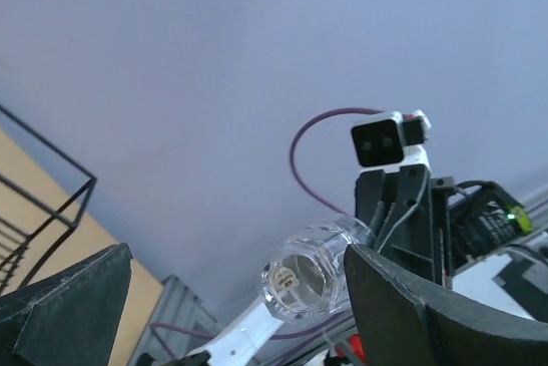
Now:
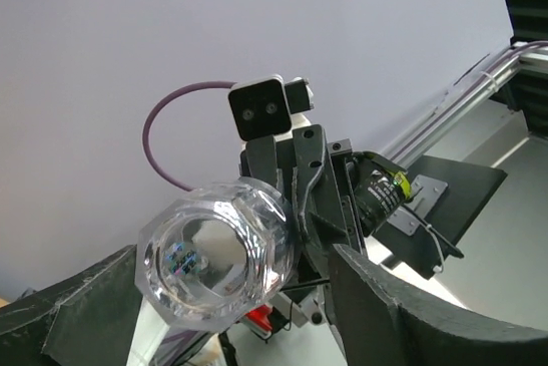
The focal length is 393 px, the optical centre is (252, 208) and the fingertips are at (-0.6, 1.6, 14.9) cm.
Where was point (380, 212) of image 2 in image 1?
[489, 241]
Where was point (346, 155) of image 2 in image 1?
[447, 191]
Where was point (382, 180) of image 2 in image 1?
[496, 212]
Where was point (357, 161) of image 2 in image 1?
[476, 190]
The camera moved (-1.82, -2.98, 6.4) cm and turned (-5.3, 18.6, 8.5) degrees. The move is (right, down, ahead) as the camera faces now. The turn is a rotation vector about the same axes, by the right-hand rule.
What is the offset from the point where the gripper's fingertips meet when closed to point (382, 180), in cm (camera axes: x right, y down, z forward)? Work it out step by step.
Match in image 1: (496, 212)
Lens distortion: small
With the camera's turn undone = (496, 212) rotated by (5.3, -18.6, -8.5) degrees = (341, 154)
Disparity in x = 341 − 382 = -41 px
Pixels from centre = 341 − 252 = 89 px
Depth = (focal length × move right − pixels from centre × move ahead) ÷ disparity = (393 × (-1.82) − 89 × 6.4) ÷ (-41) = (-715.26 − 569.6) ÷ (-41) = -1284.86 ÷ (-41) = 31.3 cm
Right of the camera = (x − centre x) × depth ÷ focal length = (382 − 252) × 31.3 ÷ 393 = 10.4 cm
Down from the camera = (y − centre y) × depth ÷ focal length = (180 − 208) × 31.3 ÷ 393 = -2.2 cm
Offset = (right, down, depth) − fingertips = (10.4, -2.2, 31.3) − (-0.6, 1.6, 14.9) = (11.0, -3.8, 16.4) cm
Would closing now pinch that exact spot? no
